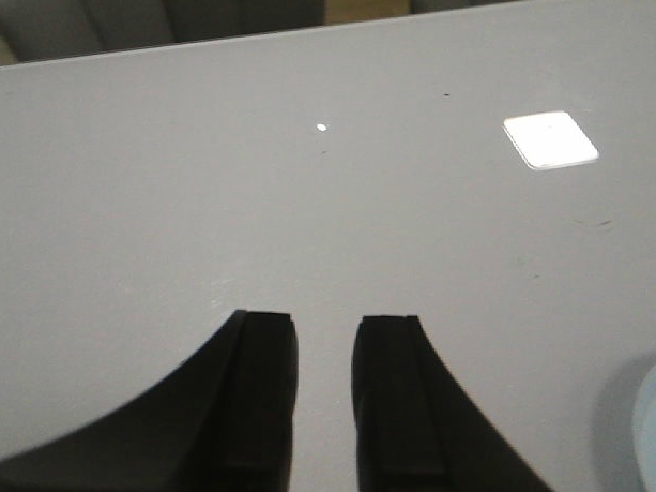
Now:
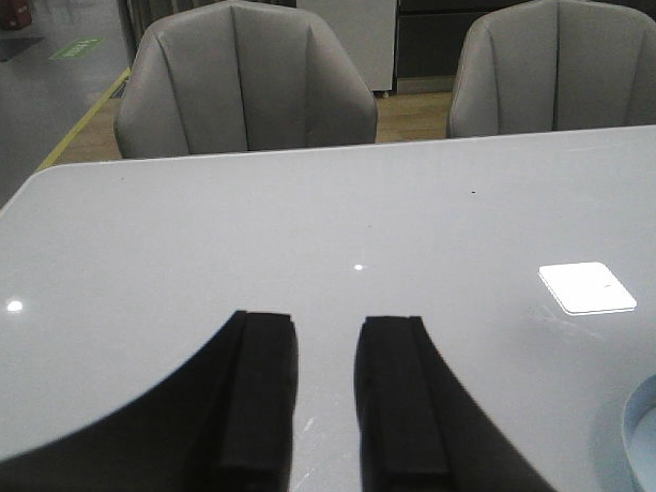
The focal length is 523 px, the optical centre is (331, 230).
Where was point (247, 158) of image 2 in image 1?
[175, 53]
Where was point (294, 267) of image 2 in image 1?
[236, 216]
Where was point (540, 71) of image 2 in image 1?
out of view
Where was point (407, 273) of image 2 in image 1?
[371, 218]
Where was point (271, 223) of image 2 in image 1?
[206, 153]
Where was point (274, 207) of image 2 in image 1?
[209, 129]
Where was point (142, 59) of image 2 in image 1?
out of view
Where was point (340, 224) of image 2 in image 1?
[291, 151]
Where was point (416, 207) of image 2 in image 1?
[381, 122]
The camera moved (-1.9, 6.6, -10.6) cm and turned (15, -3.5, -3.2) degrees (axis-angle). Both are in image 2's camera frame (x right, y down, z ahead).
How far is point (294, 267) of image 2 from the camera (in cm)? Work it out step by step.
Same point in image 1: (236, 216)
Lens distortion: small
Corrected for the turn = (236, 216) rotated by (-15, 3.5, 3.2) degrees = (264, 350)
Disparity in y = 350 − 267 = 83 px
Pixels from centre = 350 − 230 = 120 px
Depth = (focal length × move down − pixels from centre × move ahead) ÷ disparity = (523 × 6.6 − 120 × (-10.6)) ÷ 83 = (3451.8 − (-1272)) ÷ 83 = 4723.8 ÷ 83 = 56.9 cm
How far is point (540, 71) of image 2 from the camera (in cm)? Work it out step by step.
Same point in image 1: out of view, so can't triangulate
Estimated depth ≈ 101.8 cm
